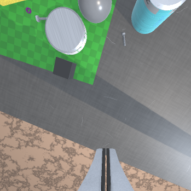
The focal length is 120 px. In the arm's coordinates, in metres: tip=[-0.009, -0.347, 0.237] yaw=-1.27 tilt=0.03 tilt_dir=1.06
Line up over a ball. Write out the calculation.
Ball: at (94, 1)
Spot straight below the gripper: (107, 95)
Offset right in the image ≈ -0.023 m
Offset up in the image ≈ 0.179 m
Image right, in the arm's axes = (cos(yaw), sin(yaw)) = (cos(-1.27), sin(-1.27)) = (0.296, -0.955)
Image up, in the arm's axes = (-sin(yaw), cos(yaw)) = (0.955, 0.296)
Move = offset right × image right + offset up × image up = -0.023 × (0.296, -0.955) + 0.179 × (0.955, 0.296) = (0.164, 0.075) m
New position = tip + move = (-0.009, -0.347) + (0.164, 0.075) = (0.155, -0.272) m
Distance to move = √(0.164² + 0.075²) = 0.180 m
Lined up already (within 0.02 m)? 0.180 ≥ 0.02, so no
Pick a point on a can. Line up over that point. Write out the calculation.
Can: at (157, 4)
Spot straight below the gripper: (107, 95)
Offset right in the image ≈ 0.071 m
Offset up in the image ≈ 0.152 m
Image right, in the arm's axes = (cos(yaw), sin(yaw)) = (cos(-1.27), sin(-1.27)) = (0.296, -0.955)
Image up, in the arm's axes = (-sin(yaw), cos(yaw)) = (0.955, 0.296)
Move = offset right × image right + offset up × image up = 0.071 × (0.296, -0.955) + 0.152 × (0.955, 0.296) = (0.166, -0.023) m
New position = tip + move = (-0.009, -0.347) + (0.166, -0.023) = (0.157, -0.370) m
Distance to move = √(0.166² + (-0.023)²) = 0.168 m
Lined up already (within 0.02 m)? 0.168 ≥ 0.02, so no
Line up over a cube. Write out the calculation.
Cube: at (64, 68)
Spot straight below the gripper: (107, 95)
Offset right in the image ≈ -0.099 m
Offset up in the image ≈ 0.068 m
Image right, in the arm's axes = (cos(yaw), sin(yaw)) = (cos(-1.27), sin(-1.27)) = (0.296, -0.955)
Image up, in the arm's axes = (-sin(yaw), cos(yaw)) = (0.955, 0.296)
Move = offset right × image right + offset up × image up = -0.099 × (0.296, -0.955) + 0.068 × (0.955, 0.296) = (0.036, 0.115) m
New position = tip + move = (-0.009, -0.347) + (0.036, 0.115) = (0.027, -0.232) m
Distance to move = √(0.036² + 0.115²) = 0.121 m
Lined up already (within 0.02 m)? 0.121 ≥ 0.02, so no
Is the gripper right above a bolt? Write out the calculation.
Bolt: at (123, 37)
Spot straight below the gripper: (107, 95)
Offset right in the image ≈ 0.038 m
Offset up in the image ≈ 0.138 m
Image right, in the arm's axes = (cos(yaw), sin(yaw)) = (cos(-1.27), sin(-1.27)) = (0.296, -0.955)
Image up, in the arm's axes = (-sin(yaw), cos(yaw)) = (0.955, 0.296)
Move = offset right × image right + offset up × image up = 0.038 × (0.296, -0.955) + 0.138 × (0.955, 0.296) = (0.143, 0.005) m
New position = tip + move = (-0.009, -0.347) + (0.143, 0.005) = (0.134, -0.342) m
Distance to move = √(0.143² + 0.005²) = 0.143 m
Lined up (within 0.02 m)? 0.143 ≥ 0.02, so no
